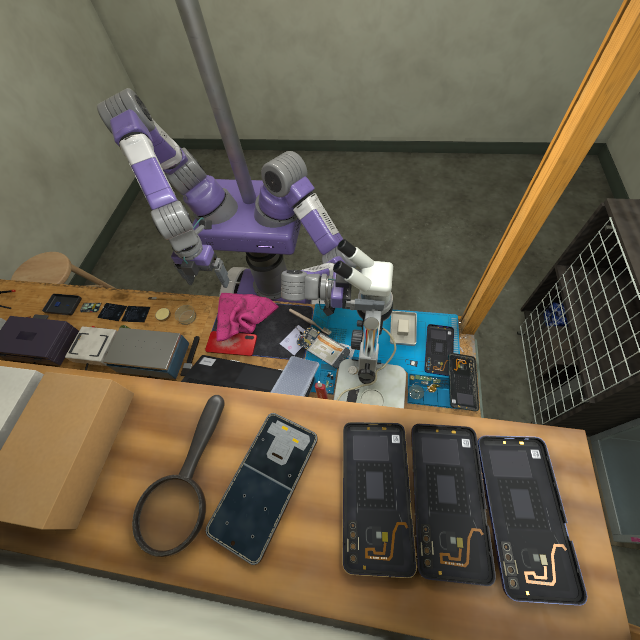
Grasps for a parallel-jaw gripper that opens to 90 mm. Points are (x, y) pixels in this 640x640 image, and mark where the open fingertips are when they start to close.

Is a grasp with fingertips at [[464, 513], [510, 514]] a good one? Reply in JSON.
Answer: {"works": true}

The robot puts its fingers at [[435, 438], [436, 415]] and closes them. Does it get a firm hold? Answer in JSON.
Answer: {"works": true}

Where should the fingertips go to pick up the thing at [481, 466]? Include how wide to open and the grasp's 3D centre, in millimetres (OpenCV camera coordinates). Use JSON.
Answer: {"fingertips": [[455, 565], [458, 596]], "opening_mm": 26, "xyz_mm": [143, 271, 363]}

